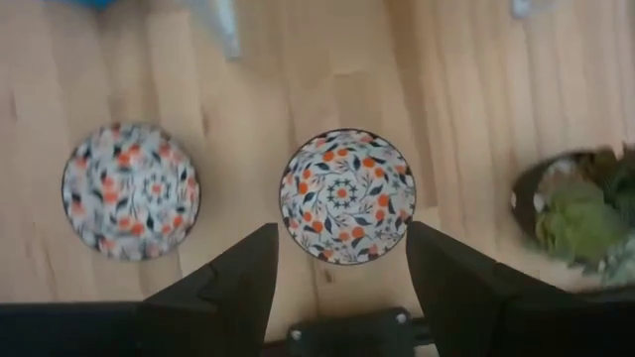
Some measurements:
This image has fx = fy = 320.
(1) Robot, how far are your fingertips from the floral mini bowl at (x=346, y=194)? Tell me briefly.
Solution: Roughly 220 mm.
